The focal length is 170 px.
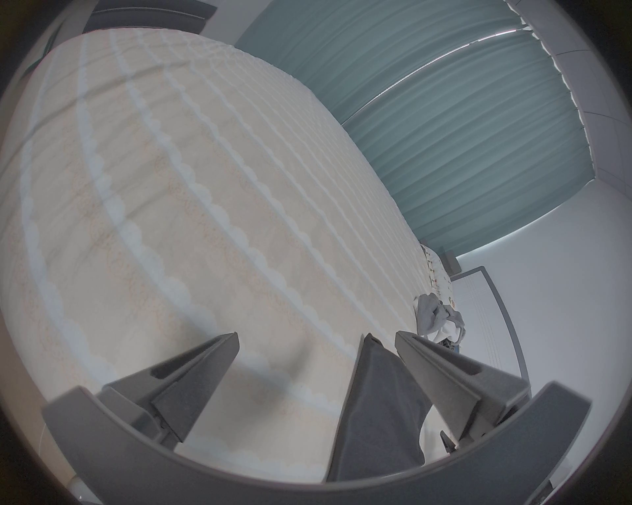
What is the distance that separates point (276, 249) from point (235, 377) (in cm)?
13.0

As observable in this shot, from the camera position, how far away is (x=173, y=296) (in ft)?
0.32

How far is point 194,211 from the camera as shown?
5.16 inches

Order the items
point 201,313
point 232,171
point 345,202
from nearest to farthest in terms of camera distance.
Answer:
point 201,313 < point 232,171 < point 345,202

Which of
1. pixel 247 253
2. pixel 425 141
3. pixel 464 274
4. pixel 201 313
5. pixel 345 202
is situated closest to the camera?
pixel 201 313

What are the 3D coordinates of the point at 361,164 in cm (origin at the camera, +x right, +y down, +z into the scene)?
(23.9, -46.1, 80.7)

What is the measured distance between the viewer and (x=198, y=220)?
132 mm

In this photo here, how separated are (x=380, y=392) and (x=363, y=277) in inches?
7.55

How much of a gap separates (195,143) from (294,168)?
168 millimetres

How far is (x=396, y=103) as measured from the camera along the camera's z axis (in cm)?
101.8

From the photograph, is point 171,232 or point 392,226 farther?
point 392,226

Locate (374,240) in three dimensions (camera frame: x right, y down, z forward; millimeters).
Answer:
(157, -32, 434)

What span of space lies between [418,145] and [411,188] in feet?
1.26

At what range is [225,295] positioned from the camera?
5.01 inches

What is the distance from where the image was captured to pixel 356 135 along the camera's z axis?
4.213 ft

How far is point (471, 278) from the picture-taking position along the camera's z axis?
114.5 centimetres

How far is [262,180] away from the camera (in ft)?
0.69

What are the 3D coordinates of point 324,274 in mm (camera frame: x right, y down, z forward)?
(12, 29, 230)

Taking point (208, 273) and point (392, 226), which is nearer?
point (208, 273)

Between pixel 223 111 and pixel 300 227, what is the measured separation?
229 mm

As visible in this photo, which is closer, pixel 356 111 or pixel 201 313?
pixel 201 313

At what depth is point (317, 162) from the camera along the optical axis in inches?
14.61

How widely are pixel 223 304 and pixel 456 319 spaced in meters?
0.72
